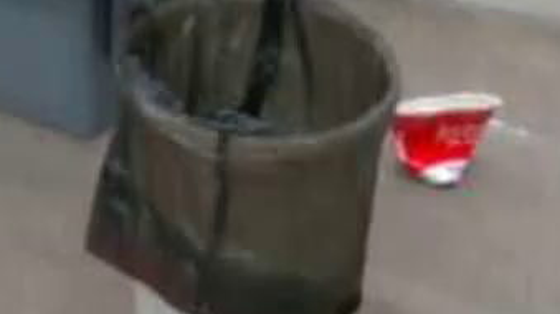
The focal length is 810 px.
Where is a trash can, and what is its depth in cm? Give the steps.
Position in the image: (233, 204)
Endpoints: (98, 191), (365, 238)
Apparent size = √((365 - 98)² + (238 - 191)²) = 271 px
Physical size ≈ 21.8 cm
Depth = focal length · physical size / apparent size = 810 · 21.8 / 271 = 65.2 cm
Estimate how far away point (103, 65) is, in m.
1.046
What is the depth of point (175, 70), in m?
0.762
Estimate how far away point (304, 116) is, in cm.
78.2
